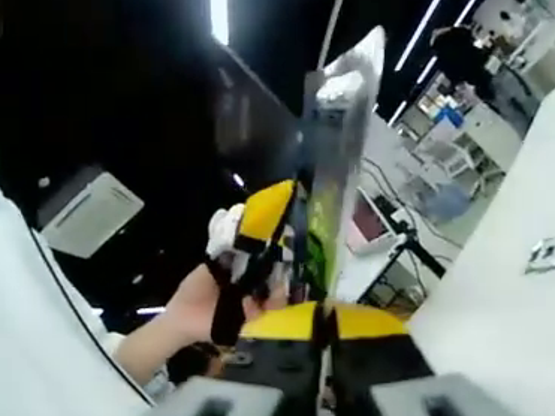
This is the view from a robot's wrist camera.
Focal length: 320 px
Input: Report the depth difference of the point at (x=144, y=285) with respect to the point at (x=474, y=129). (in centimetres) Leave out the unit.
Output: 225
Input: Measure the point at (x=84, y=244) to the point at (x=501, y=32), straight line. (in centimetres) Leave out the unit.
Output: 641
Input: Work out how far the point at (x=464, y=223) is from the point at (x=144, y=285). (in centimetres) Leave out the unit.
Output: 476
